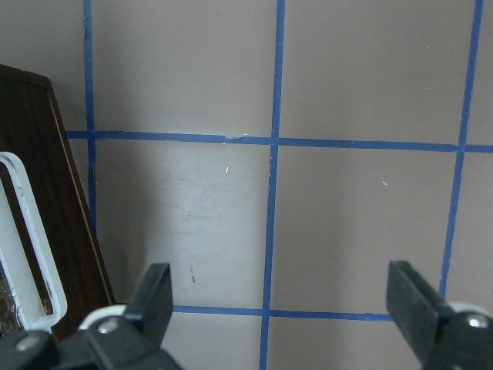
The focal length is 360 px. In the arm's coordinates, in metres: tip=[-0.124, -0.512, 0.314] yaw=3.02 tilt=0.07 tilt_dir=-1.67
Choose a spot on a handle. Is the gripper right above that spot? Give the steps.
Handle: at (31, 315)
Where the gripper would land: (267, 181)
Error right in the image: about -0.216 m
Error up in the image: about -0.099 m
Image right, in the arm's axes = (cos(yaw), sin(yaw)) = (cos(3.02), sin(3.02)) = (-0.993, 0.121)
Image up, in the arm's axes = (-sin(yaw), cos(yaw)) = (-0.121, -0.993)
Move = error right * image right + error up * image up = -0.216 * (-0.993, 0.121) + (-0.099) * (-0.121, -0.993) = (0.226, 0.072) m
New position = tip + move = (-0.124, -0.512) + (0.226, 0.072) = (0.102, -0.440) m
Distance to move = sqrt(0.226^2 + 0.072^2) = 0.237 m
Lined up (within 0.02 m)? 0.237 >= 0.02, so no
